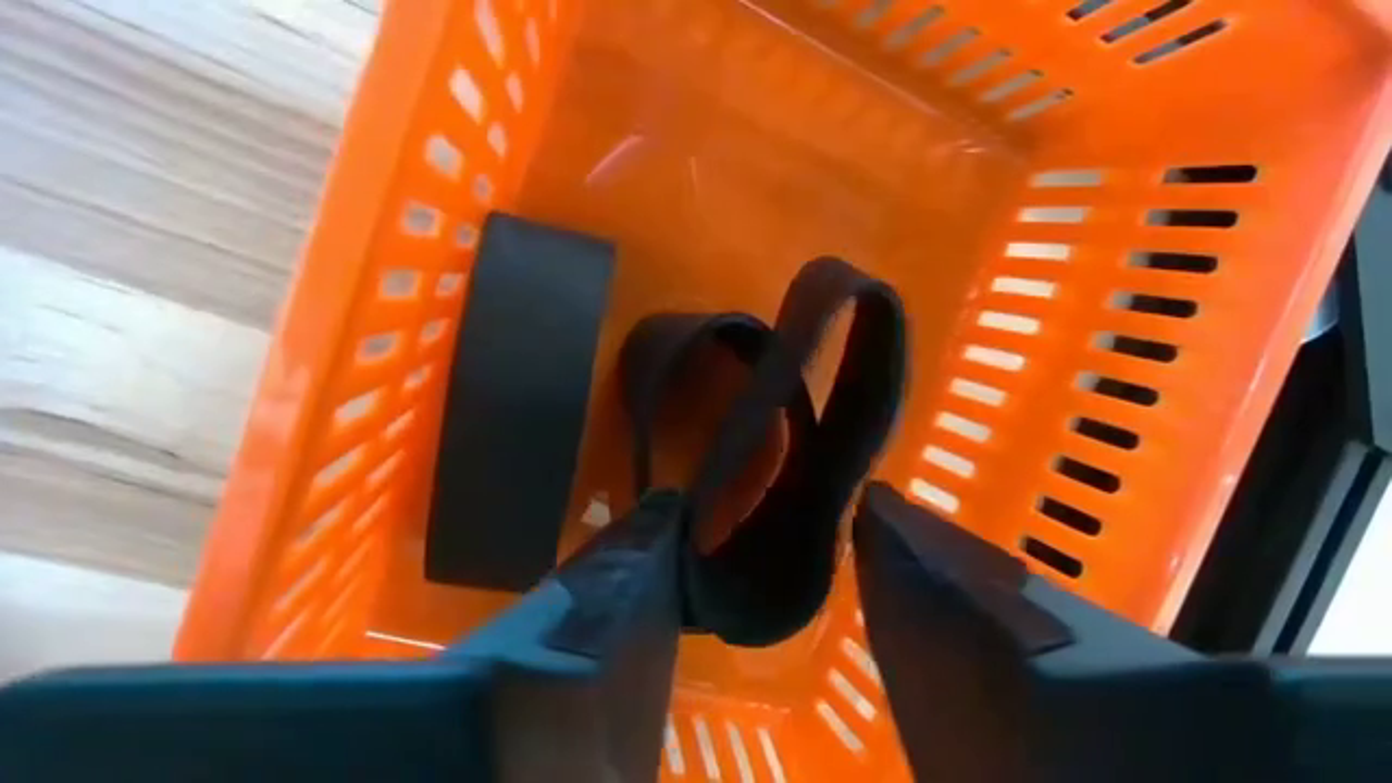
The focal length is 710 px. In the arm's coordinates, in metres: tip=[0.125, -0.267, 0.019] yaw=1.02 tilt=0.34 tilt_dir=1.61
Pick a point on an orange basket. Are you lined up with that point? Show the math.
Orange basket: at (1045, 283)
Going straight down, the gripper lands at: (776, 509)
Error right in the picture ≈ 0.055 m
Error up in the picture ≈ 0.035 m
Picture right, in the arm's axes = (cos(yaw), sin(yaw)) = (cos(1.02), sin(1.02)) = (0.523, 0.852)
Picture up, in the arm's axes = (-sin(yaw), cos(yaw)) = (-0.852, 0.523)
Move = error right * picture right + error up * picture up = 0.055 * (0.523, 0.852) + 0.035 * (-0.852, 0.523) = (-0.001, 0.065) m
Target = tip + move = (0.125, -0.267) + (-0.001, 0.065) = (0.124, -0.202) m
Distance to move = sqrt((-0.001)^2 + 0.065^2) = 0.065 m
Lined up (within 0.02 m)? 0.065 >= 0.02, so no
